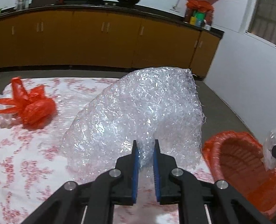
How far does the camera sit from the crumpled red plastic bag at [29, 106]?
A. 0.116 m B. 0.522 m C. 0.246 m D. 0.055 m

C

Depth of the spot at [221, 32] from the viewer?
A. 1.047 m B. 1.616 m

B

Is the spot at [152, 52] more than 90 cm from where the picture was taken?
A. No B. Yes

B

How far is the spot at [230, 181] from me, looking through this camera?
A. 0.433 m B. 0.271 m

A

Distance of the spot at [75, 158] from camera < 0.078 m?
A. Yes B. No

B

